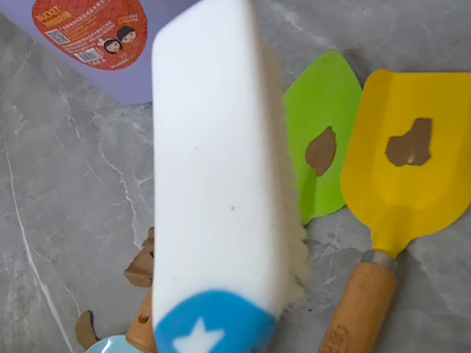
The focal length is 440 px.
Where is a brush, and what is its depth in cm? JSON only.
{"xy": [232, 268], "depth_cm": 9.5}
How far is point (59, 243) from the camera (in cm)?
39.2
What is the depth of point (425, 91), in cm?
24.5
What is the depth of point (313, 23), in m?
0.329
